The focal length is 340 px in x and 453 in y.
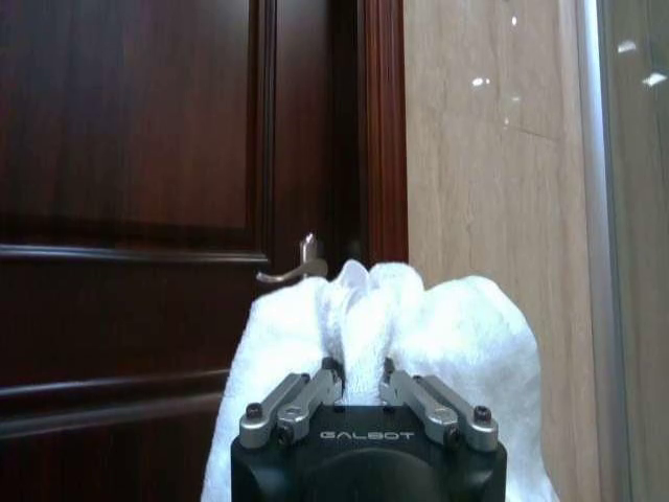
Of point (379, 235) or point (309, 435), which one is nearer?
point (309, 435)

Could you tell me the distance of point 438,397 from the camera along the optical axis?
0.543 feet

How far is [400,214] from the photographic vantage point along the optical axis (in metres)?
0.548

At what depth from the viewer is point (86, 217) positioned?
48.0 cm

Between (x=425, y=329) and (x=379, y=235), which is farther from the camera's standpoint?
(x=379, y=235)

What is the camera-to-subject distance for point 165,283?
0.513 meters

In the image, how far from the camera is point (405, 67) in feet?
1.936

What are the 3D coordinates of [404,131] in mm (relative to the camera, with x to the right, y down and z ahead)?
(109, -154, 562)

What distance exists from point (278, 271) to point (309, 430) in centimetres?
44.6

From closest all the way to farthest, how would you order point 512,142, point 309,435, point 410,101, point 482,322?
point 309,435
point 482,322
point 410,101
point 512,142

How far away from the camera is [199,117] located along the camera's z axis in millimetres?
551

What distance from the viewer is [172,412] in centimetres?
50.8

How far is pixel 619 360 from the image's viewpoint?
71.2cm

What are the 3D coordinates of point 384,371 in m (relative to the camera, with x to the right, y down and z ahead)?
(0.028, 0.053, 0.209)

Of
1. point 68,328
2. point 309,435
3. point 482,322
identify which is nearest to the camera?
point 309,435

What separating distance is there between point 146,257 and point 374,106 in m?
0.393

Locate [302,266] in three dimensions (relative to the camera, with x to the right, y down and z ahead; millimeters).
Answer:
(-60, 13, 585)

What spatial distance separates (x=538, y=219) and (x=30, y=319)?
2.822 feet

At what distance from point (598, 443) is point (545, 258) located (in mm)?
324

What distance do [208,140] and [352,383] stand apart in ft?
1.502

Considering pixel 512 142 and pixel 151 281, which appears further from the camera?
pixel 512 142

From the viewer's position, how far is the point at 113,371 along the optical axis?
18.87 inches

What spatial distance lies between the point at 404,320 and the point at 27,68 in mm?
566
